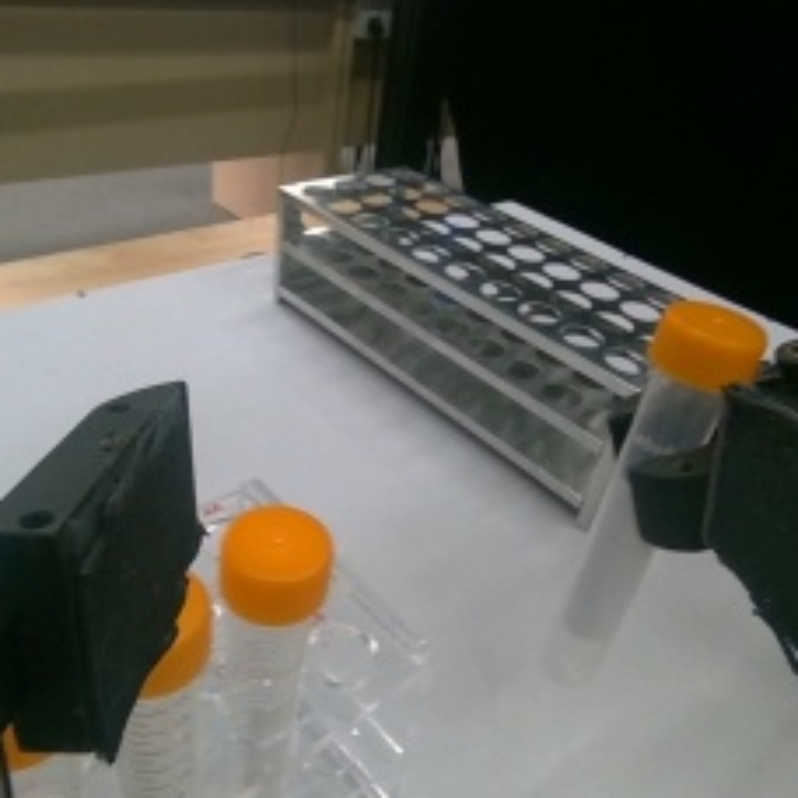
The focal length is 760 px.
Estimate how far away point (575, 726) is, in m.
0.254
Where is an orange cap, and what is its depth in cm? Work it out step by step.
Position in the image: (278, 540)
Edge pixels: (278, 505), (278, 624)
Size in the image = 624 − 505 = 119 px
True size ≈ 2.2 cm
Distance from the camera = focal length × true size ÷ size in the image = 760 × 2.2 ÷ 119 = 14.1 cm
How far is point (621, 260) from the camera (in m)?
0.597
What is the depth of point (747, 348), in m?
0.147
